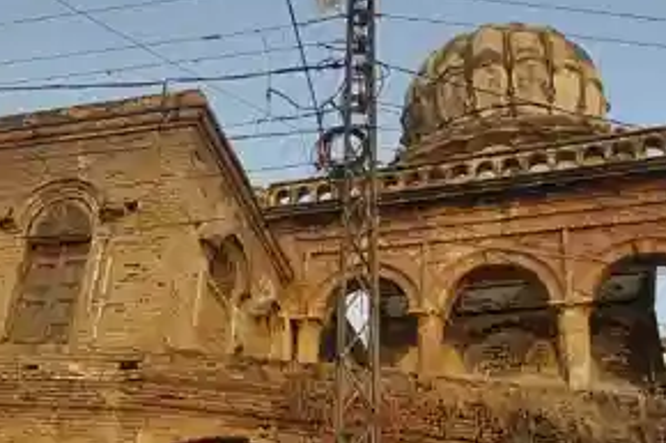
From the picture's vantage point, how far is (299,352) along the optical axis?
14.7 meters

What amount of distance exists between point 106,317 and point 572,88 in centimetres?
1371

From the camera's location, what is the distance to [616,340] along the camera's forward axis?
15.8 metres

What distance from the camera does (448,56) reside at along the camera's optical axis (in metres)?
20.7

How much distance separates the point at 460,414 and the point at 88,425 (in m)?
4.54

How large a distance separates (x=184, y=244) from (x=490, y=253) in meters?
6.17

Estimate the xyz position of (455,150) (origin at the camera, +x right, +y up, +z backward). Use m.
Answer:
(2.88, 1.68, -18.86)

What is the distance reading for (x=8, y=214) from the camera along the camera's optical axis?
11.2 meters

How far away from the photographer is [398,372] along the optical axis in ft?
30.6

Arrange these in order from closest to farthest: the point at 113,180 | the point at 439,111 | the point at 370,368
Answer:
1. the point at 370,368
2. the point at 113,180
3. the point at 439,111

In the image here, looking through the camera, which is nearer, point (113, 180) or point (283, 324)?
point (113, 180)

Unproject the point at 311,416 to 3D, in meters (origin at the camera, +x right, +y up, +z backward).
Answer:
(-0.28, -2.36, -8.94)

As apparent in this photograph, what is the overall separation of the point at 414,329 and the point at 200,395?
7.67 meters

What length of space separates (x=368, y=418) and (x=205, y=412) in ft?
6.96

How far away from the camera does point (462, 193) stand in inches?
579

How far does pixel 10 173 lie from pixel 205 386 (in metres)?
5.33

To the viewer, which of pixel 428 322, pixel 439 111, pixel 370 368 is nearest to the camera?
pixel 370 368

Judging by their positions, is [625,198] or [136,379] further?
[625,198]

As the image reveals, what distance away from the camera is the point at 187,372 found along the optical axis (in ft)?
30.2

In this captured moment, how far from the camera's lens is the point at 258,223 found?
13528 mm

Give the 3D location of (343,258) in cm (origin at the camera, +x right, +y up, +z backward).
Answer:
(9, -42, -836)

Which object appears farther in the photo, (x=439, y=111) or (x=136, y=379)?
(x=439, y=111)

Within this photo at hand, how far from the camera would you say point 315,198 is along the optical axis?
16.0 m
